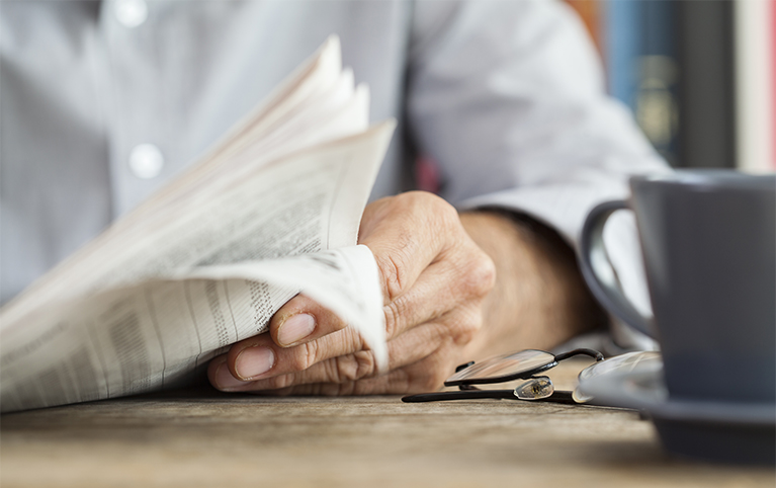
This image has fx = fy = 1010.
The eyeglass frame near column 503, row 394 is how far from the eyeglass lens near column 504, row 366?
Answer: 0.8 inches
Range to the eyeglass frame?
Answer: 13.2 inches
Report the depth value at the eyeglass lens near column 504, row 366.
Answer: 14.0 inches
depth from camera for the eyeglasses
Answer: 13.7 inches
